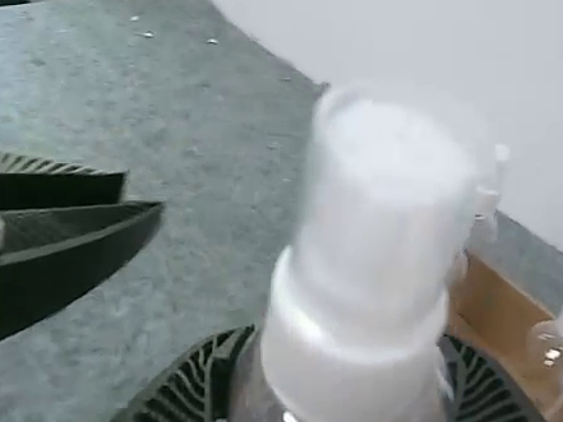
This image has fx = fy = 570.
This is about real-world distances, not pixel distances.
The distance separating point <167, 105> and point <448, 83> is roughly 25.3 centimetres.
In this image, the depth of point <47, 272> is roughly 14.9 centimetres.
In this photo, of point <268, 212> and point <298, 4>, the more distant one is point <298, 4>.
